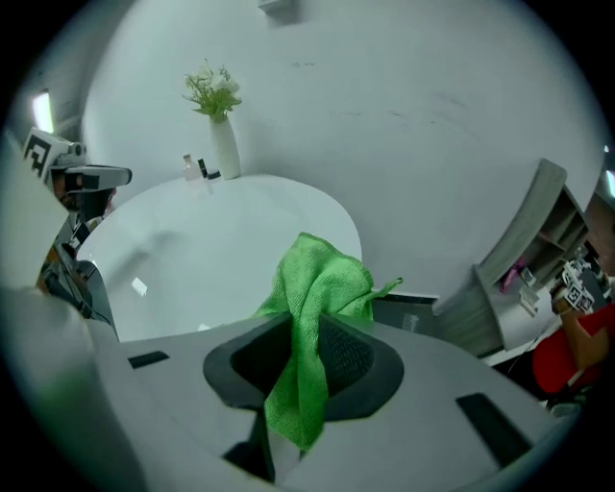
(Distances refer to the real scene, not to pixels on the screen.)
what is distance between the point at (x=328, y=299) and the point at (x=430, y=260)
~0.720 metres
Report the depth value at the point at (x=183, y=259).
~0.169 metres
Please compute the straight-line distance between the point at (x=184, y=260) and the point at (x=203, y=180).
~0.443 metres
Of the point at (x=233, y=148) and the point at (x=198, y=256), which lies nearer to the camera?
the point at (x=198, y=256)
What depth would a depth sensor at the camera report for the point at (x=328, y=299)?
~0.117 metres
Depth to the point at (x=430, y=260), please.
~0.566 metres
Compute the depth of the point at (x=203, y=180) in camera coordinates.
~0.449 metres
